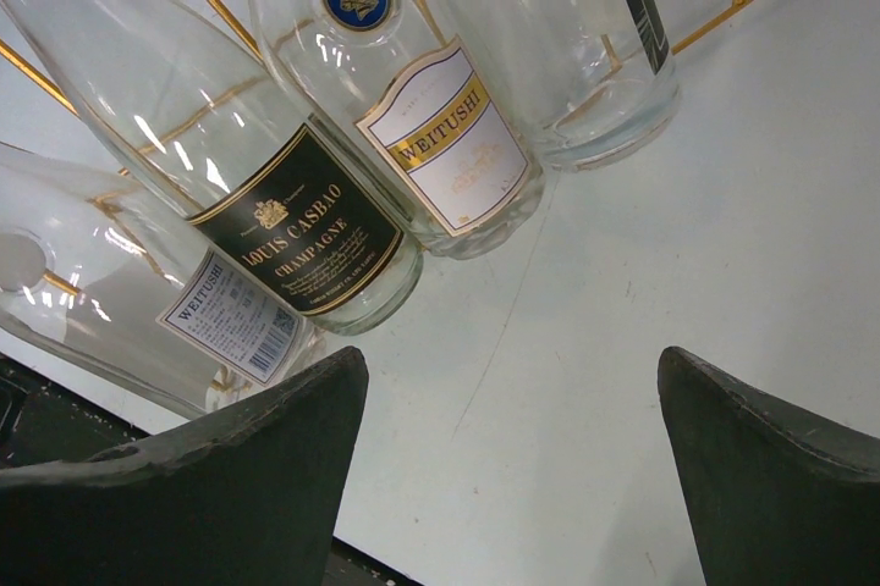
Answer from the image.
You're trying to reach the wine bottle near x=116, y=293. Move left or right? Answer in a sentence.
In this image, the wine bottle near x=116, y=293 sits on the gripper's left.
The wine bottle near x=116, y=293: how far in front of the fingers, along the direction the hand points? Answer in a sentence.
Depth-wise, along the approach, the wine bottle near x=116, y=293 lies in front of the fingers by 7.5 centimetres.
